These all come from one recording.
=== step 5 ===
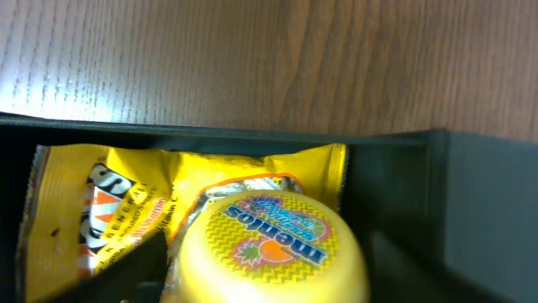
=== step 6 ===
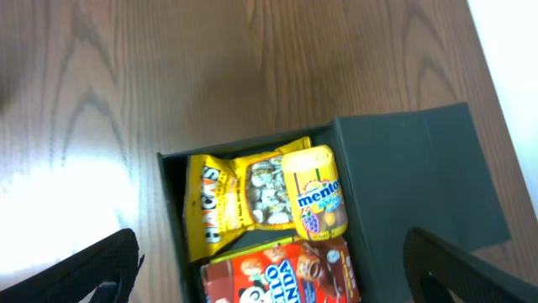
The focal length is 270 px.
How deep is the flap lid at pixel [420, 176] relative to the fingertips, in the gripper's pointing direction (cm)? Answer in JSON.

{"estimate_cm": 23.1}

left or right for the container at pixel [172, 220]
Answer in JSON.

{"estimate": "left"}

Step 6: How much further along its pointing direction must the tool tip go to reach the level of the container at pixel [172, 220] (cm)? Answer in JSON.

{"estimate_cm": 13.1}

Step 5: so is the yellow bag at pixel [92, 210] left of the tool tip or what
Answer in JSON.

{"estimate": true}

